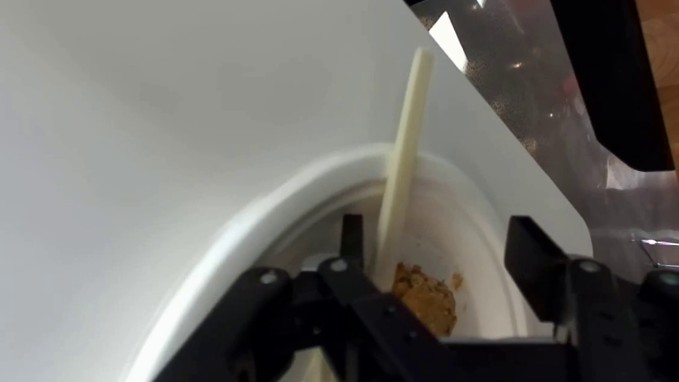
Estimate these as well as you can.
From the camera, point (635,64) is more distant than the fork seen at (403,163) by 17.9 cm.
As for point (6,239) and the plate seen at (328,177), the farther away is the plate seen at (328,177).
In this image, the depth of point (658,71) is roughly 34.5 cm.
